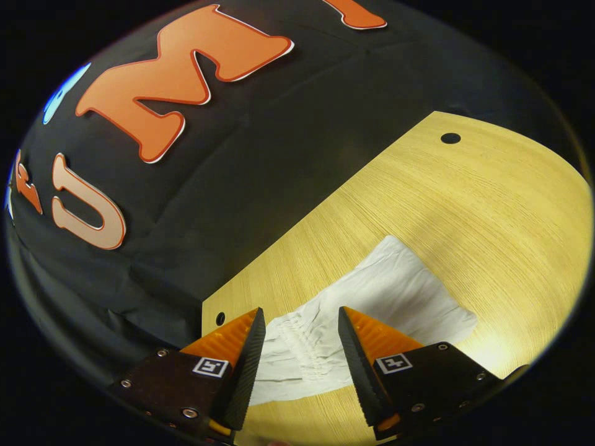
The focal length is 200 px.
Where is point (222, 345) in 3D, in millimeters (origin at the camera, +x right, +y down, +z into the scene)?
(-42, 77, 84)

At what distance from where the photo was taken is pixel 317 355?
0.802 ft

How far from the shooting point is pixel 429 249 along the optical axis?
10.07 inches

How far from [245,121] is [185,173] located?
0.493 feet

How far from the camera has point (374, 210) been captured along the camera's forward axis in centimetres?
38.3

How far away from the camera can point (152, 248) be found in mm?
382

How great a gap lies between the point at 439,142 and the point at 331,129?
0.924 ft

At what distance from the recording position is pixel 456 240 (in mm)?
229

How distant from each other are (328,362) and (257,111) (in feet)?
1.543

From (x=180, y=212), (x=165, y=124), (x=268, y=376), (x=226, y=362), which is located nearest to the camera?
(x=226, y=362)

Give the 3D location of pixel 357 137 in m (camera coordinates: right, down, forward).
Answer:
(0.137, -0.220, 0.395)

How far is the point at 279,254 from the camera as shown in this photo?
19.40 inches

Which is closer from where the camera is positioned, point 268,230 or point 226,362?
point 226,362

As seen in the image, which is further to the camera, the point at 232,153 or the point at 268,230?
the point at 268,230

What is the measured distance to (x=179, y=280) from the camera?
1.575 feet

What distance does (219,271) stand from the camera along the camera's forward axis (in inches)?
20.46

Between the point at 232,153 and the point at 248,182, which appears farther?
the point at 248,182

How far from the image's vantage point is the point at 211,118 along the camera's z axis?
260mm

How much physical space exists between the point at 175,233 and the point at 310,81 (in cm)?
44.9

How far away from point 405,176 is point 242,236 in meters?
0.411

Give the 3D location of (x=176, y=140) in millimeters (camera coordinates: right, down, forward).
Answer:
(-202, -160, 260)

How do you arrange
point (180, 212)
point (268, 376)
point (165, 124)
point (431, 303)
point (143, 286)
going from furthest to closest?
point (143, 286) → point (180, 212) → point (268, 376) → point (165, 124) → point (431, 303)

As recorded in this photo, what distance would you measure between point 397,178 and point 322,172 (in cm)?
17.1
